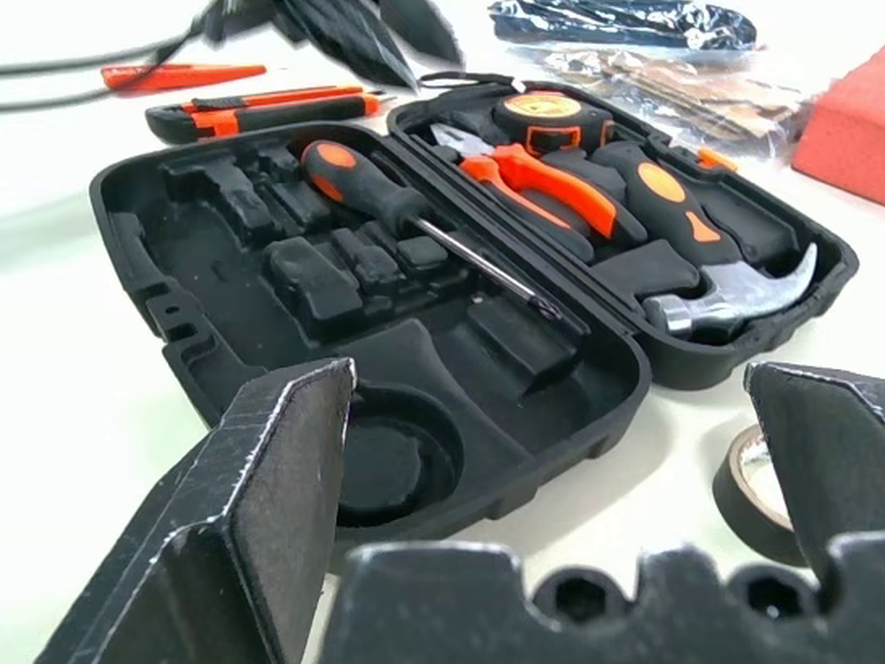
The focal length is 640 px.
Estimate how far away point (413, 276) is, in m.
0.27
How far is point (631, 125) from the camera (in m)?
0.38
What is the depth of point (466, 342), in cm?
25.3
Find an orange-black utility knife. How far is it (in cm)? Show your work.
Location: (266, 109)
Edges: (150, 127), (375, 94)
Size in pixels = √((375 - 150)² + (127 - 94)²) = 227 px
True size ≈ 13.9 cm
Depth = focal length · true size / size in pixels = 640 · 13.9 / 227 = 39.2 cm
